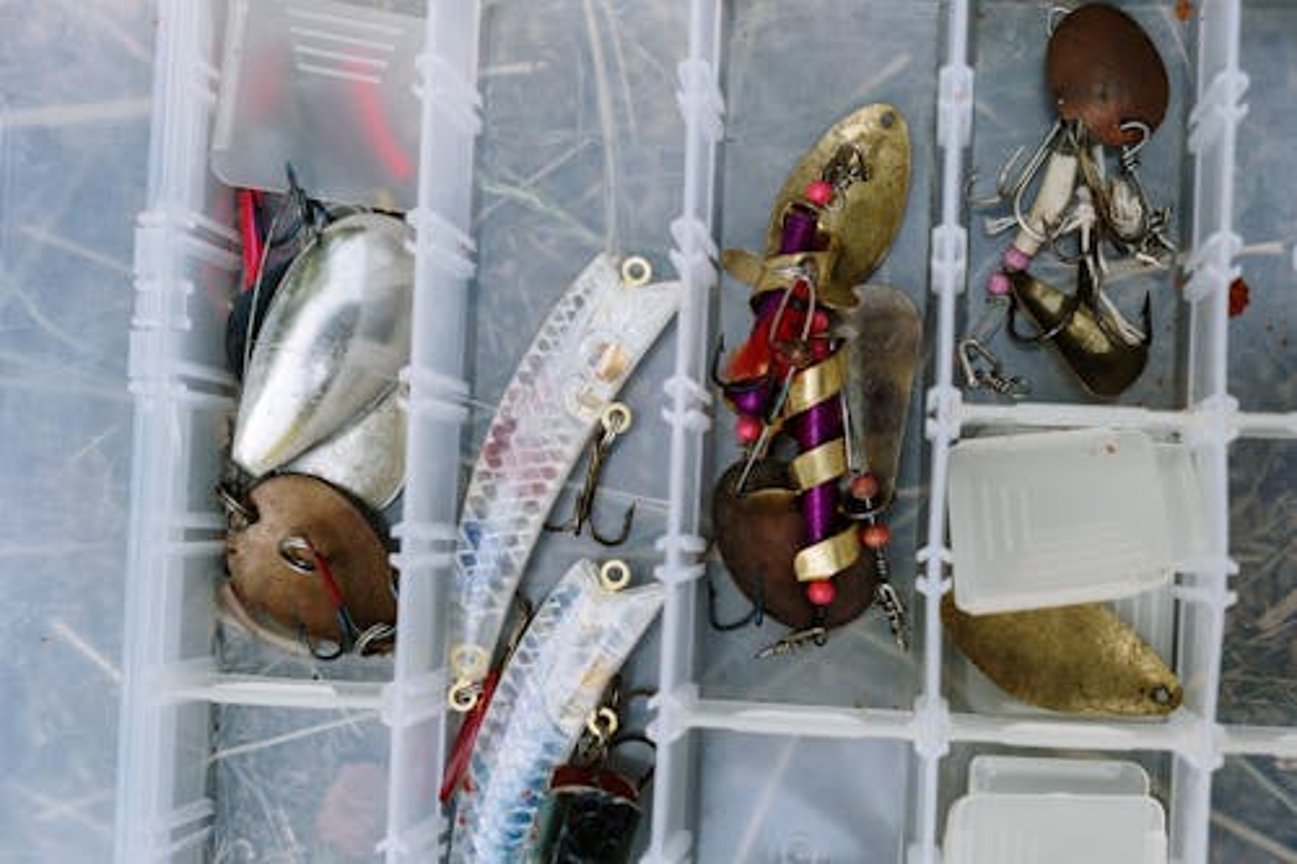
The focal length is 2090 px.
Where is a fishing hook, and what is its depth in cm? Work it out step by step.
Pixel: (595, 470)
Edges: (590, 533), (616, 403)
Apparent span = √((616 − 590)² + (533 − 403)²) = 133 px
Actual span ≈ 2.5 cm
Distance from the camera = focal length × actual span ÷ apparent span = 2090 × 2.5 ÷ 133 = 39.3 cm
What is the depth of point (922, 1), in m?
0.390
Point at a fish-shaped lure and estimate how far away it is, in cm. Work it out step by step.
Pixel: (546, 442)
Edges: (452, 701), (629, 260)
Apparent span = √((629 − 452)² + (701 − 260)²) = 475 px
Actual span ≈ 8.9 cm
Distance from the camera = focal length × actual span ÷ apparent span = 2090 × 8.9 ÷ 475 = 39.2 cm
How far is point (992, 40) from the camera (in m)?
0.388
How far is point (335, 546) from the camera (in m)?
0.391
